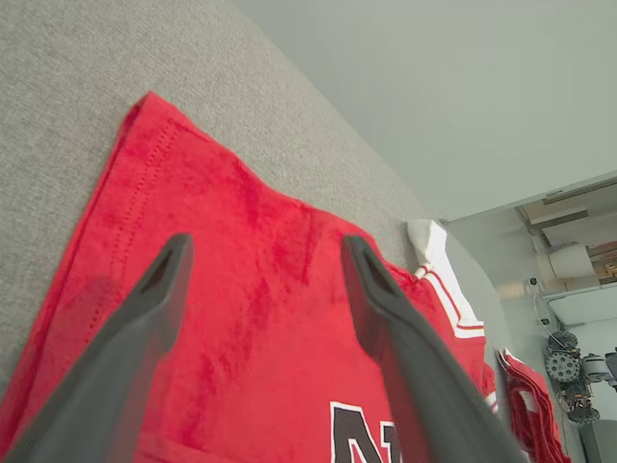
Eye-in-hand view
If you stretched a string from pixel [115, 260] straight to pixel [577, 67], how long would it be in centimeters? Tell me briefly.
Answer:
The segment joining pixel [115, 260] and pixel [577, 67] has a length of 75.4 centimetres.
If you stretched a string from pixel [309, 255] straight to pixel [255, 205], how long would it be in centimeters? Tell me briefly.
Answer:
The segment joining pixel [309, 255] and pixel [255, 205] has a length of 4.7 centimetres.
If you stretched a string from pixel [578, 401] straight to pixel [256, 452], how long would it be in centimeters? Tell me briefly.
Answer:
The segment joining pixel [578, 401] and pixel [256, 452] has a length of 288.7 centimetres.
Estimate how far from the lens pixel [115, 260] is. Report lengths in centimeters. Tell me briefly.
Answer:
Measured from the camera, pixel [115, 260] is 12.8 centimetres away.
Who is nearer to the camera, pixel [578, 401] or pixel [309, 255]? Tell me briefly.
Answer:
For pixel [578, 401] versus pixel [309, 255], closer to the camera is pixel [309, 255].
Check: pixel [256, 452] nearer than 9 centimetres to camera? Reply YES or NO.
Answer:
NO
